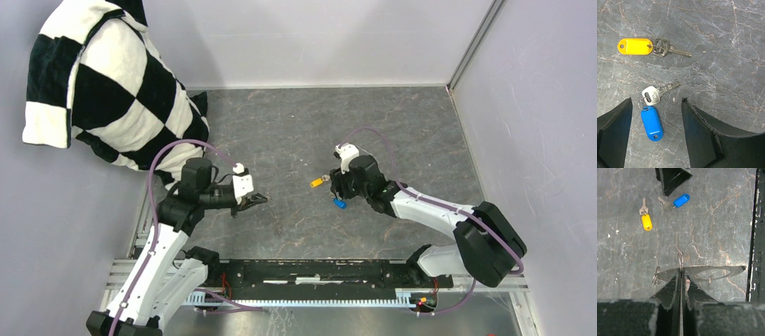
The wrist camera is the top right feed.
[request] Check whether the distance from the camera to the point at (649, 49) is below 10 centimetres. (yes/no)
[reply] no
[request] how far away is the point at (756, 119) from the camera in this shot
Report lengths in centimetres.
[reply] The camera is separated from the point at (756, 119) by 21.0 centimetres.
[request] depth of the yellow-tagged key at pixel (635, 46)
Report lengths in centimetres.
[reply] Seen from the camera, the yellow-tagged key at pixel (635, 46) lies at a depth of 19.7 centimetres.
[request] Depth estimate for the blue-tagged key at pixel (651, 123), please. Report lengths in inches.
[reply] The range from the camera to the blue-tagged key at pixel (651, 123) is 7.7 inches.
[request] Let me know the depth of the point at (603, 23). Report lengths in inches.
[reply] The estimated depth of the point at (603, 23) from the camera is 7.8 inches.
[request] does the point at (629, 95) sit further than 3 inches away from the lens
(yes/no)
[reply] yes
